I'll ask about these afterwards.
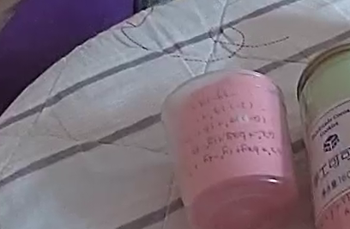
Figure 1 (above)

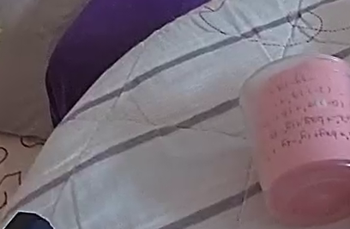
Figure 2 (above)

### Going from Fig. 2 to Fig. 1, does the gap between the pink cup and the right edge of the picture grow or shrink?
grow

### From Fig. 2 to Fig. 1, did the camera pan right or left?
right

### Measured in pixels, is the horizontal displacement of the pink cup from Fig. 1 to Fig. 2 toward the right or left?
right

